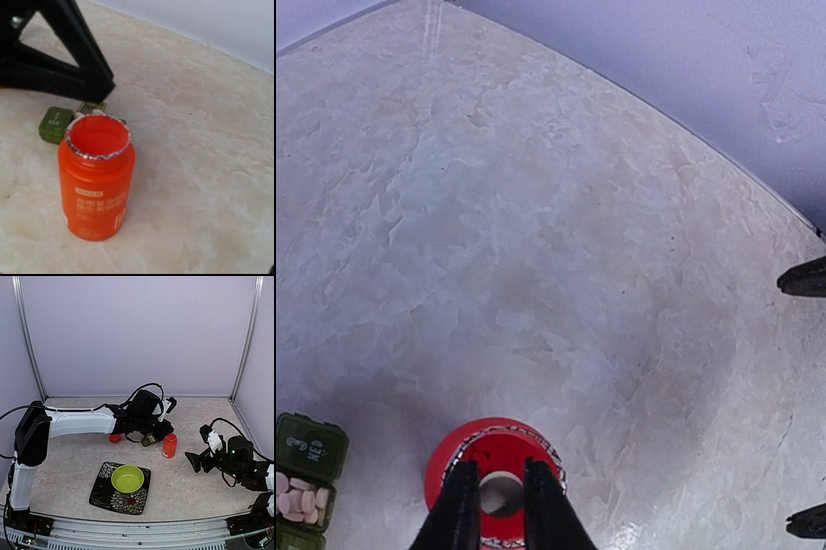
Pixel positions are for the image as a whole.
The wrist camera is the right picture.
For alignment with the containers located at (290, 487), is a left correction of the hand required? Answer yes or no.
yes
Please give the horizontal and the vertical move that line up the jaws with the white pill located at (500, 496). Use cm.
0.0 cm to the right / 1.3 cm down
Is the containers located at (290, 487) beyond where the jaws end up after a 10 cm advance along their pointing direction? Answer yes or no.
no
Homework: given the wrist camera view, must the robot's hand move up or down to point directly at the containers located at (290, 487)?
down
